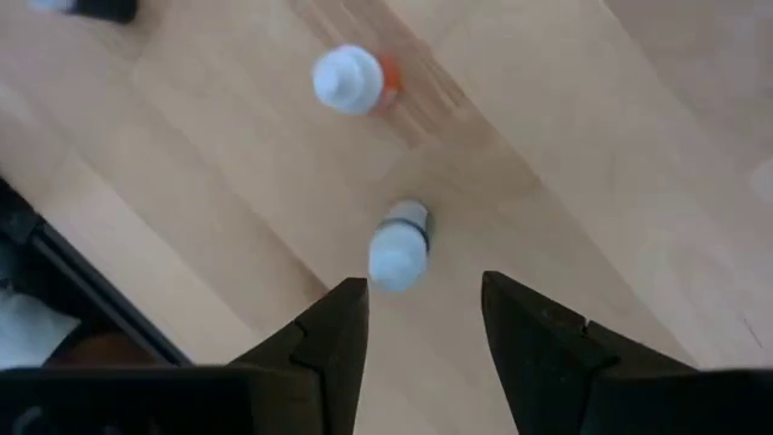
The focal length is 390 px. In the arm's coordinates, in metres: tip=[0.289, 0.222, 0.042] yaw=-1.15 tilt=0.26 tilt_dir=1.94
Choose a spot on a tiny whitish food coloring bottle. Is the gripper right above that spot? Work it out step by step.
Tiny whitish food coloring bottle: at (355, 76)
Spot straight below the gripper: (444, 231)
Error right in the picture ≈ -0.018 m
Error up in the picture ≈ 0.054 m
Picture right, in the arm's axes = (cos(yaw), sin(yaw)) = (cos(-1.15), sin(-1.15)) = (0.408, -0.913)
Picture up, in the arm's axes = (-sin(yaw), cos(yaw)) = (0.913, 0.408)
Move = error right · picture right + error up · picture up = -0.018 · (0.408, -0.913) + 0.054 · (0.913, 0.408) = (0.042, 0.038) m
Target = tip + move = (0.289, 0.222) + (0.042, 0.038) = (0.331, 0.260) m
Length of the move = √(0.042² + 0.038²) = 0.057 m
Lined up (within 0.02 m)? 0.057 ≥ 0.02, so no
